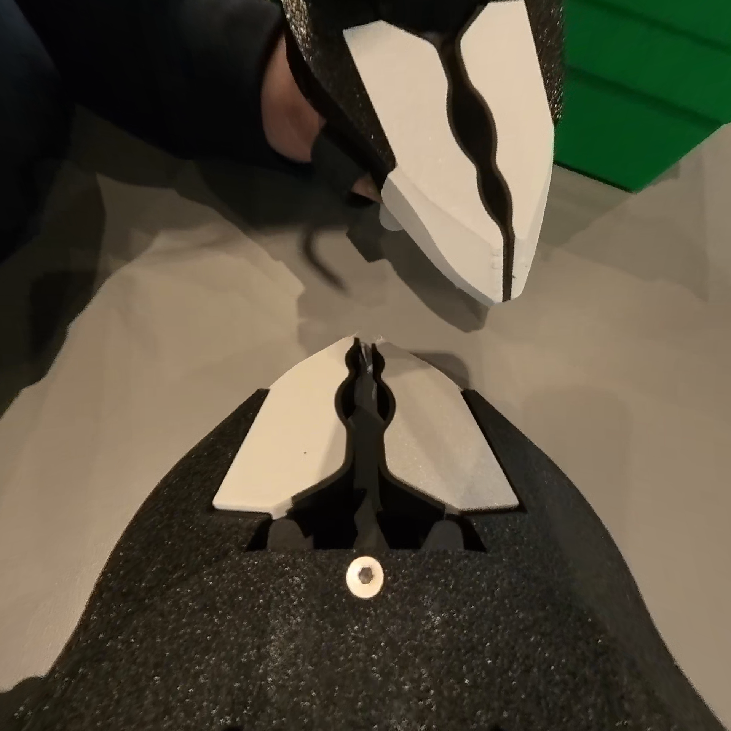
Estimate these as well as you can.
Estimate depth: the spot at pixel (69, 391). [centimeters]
roughly 13.9 cm

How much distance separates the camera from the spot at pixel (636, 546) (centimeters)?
roughly 14.3 cm

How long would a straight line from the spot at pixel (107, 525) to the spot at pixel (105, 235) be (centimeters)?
roughly 14.7 cm

